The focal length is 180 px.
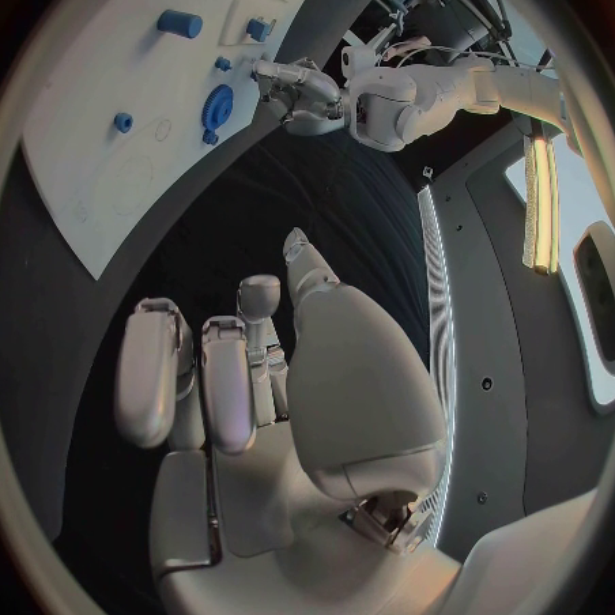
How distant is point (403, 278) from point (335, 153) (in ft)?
3.379

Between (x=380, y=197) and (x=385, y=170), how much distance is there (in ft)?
2.404

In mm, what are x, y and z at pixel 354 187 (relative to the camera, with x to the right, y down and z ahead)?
(380, -784, 1337)

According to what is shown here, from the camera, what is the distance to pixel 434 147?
213.0cm

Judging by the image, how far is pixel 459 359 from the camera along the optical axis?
1.125 m

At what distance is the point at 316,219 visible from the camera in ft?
3.180

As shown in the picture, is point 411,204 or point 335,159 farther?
point 411,204

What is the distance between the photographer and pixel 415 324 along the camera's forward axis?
1320mm

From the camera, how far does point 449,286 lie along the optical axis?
1.470 meters

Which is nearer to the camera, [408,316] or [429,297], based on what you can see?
[408,316]

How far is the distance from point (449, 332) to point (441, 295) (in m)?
0.346

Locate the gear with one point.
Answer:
[217, 109]

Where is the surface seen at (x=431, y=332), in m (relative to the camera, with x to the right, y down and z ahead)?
(1.102, 0.172, 1.392)

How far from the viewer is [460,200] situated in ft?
5.801

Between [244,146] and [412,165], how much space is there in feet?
10.787

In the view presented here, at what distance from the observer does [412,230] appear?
1.864 m

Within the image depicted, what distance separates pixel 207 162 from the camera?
292 mm

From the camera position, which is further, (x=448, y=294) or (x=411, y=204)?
(x=411, y=204)
